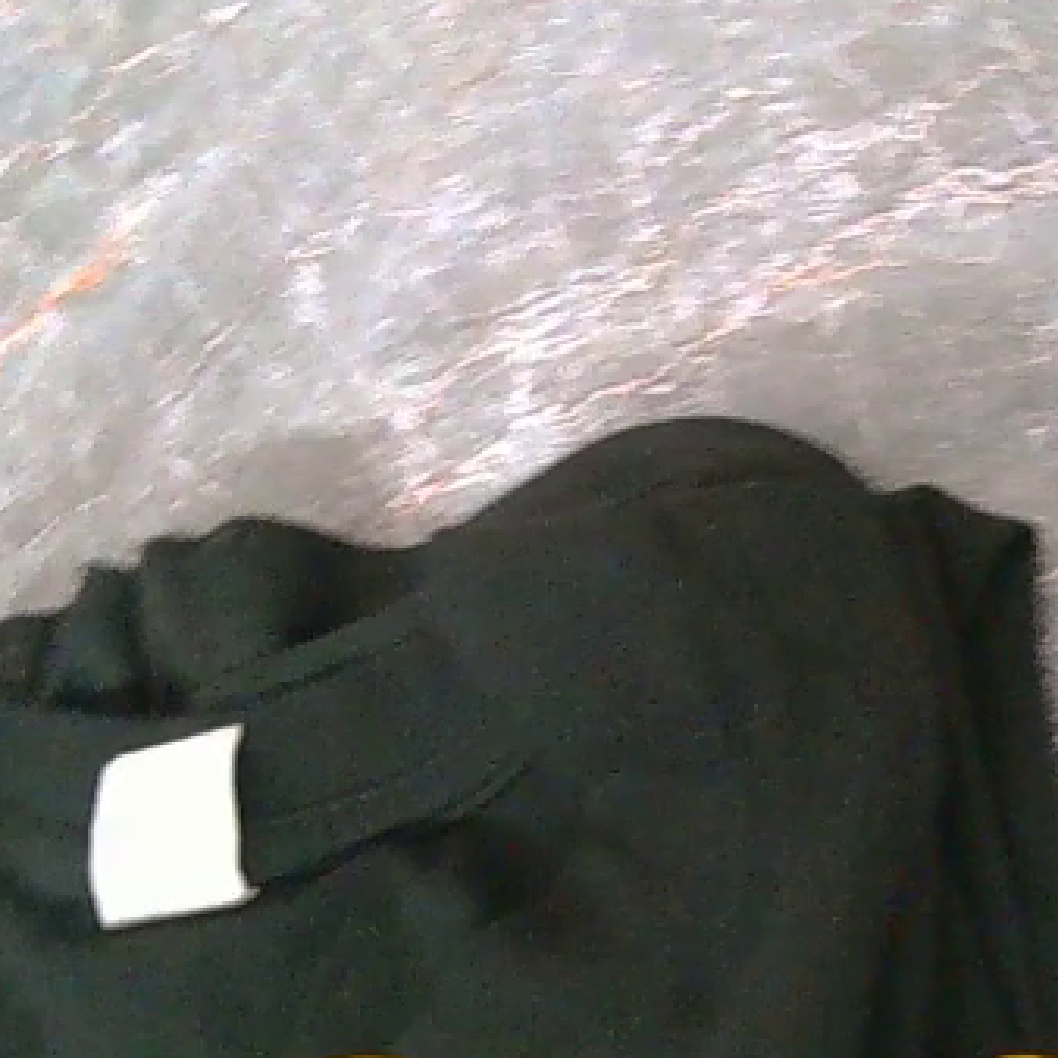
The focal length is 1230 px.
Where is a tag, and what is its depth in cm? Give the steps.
Position in the image: (164, 815)
Edge pixels: (161, 745), (174, 914)
Size in the image = √((174 − 161)² + (914 − 745)²) = 169 px
Real size ≈ 2.7 cm
Depth = focal length × real size / size in the image = 1230 × 2.7 / 169 = 19.7 cm
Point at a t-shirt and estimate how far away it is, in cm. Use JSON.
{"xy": [755, 752], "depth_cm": 15.3}
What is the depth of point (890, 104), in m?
0.190
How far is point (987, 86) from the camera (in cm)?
18.2
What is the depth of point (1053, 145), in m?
0.177
